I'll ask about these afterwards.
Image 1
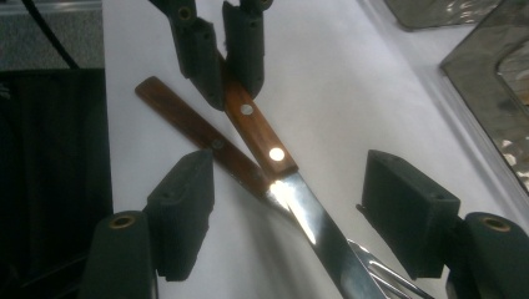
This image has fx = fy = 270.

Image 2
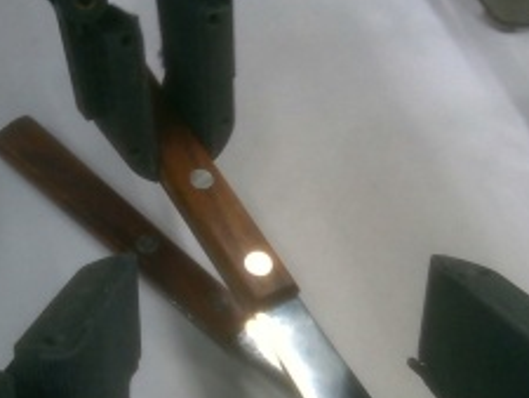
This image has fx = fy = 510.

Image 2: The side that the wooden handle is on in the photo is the left.
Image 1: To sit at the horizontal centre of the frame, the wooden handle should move right.
